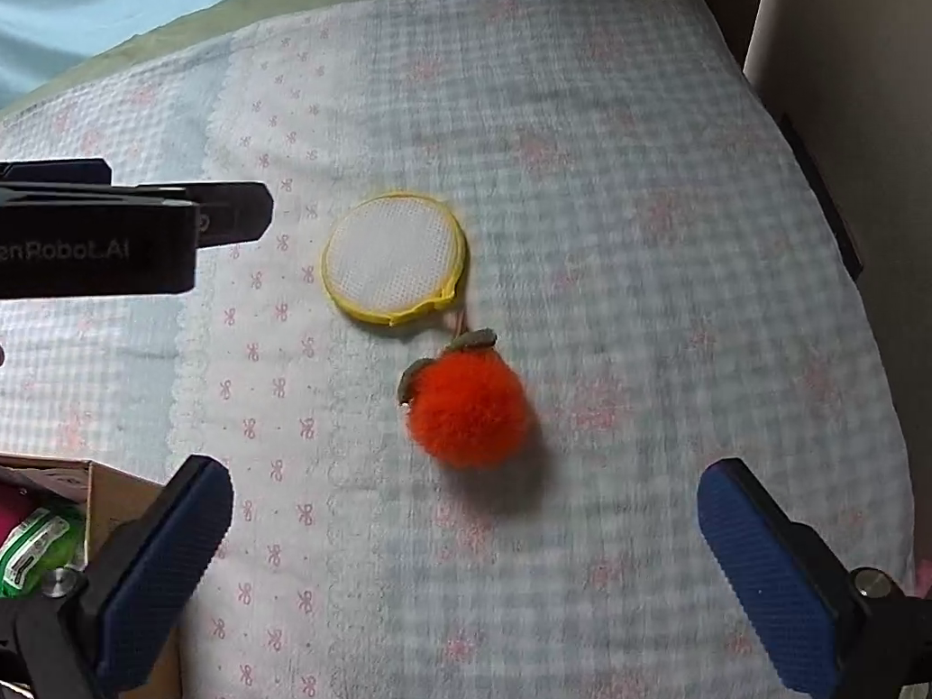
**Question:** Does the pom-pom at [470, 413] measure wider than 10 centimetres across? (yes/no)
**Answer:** No

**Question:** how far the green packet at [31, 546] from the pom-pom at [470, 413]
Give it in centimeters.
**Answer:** 36.0

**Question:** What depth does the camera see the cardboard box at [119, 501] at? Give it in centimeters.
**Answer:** 29.3

